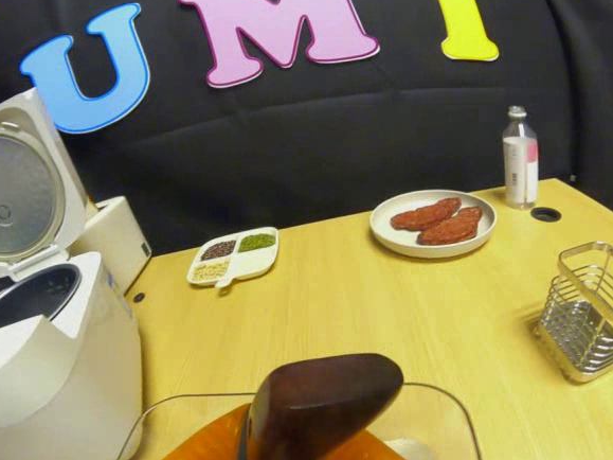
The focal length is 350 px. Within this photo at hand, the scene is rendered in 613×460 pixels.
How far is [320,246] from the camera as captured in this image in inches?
22.03

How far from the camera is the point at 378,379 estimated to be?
6.2 centimetres

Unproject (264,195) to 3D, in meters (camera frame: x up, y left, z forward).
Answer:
(0.084, 0.089, 0.718)

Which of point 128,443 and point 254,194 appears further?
point 254,194

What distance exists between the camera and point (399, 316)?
0.361 meters

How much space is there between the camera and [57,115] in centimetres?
56.0

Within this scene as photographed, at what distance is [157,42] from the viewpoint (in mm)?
543

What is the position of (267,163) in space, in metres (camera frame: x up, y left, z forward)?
(0.156, 0.078, 0.688)

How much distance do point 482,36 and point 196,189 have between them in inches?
30.97

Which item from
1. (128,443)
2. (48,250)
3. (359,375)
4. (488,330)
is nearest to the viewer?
(359,375)

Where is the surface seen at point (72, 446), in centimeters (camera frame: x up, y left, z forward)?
(-18.4, 17.5, 16.0)

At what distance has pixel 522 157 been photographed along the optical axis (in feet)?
1.556

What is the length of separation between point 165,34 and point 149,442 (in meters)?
0.759

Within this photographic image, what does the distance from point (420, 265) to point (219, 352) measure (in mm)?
290

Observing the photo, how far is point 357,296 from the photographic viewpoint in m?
0.415

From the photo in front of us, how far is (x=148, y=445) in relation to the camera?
0.779 feet

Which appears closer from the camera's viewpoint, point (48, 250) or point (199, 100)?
point (48, 250)

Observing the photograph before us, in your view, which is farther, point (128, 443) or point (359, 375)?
point (128, 443)

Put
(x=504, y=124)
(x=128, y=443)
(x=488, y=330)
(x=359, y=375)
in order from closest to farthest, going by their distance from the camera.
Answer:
1. (x=359, y=375)
2. (x=128, y=443)
3. (x=488, y=330)
4. (x=504, y=124)

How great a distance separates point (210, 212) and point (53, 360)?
1.868 feet

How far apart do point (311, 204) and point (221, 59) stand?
1.297 feet

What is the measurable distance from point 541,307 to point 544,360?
3.31 inches

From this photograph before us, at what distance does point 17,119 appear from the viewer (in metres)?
0.254
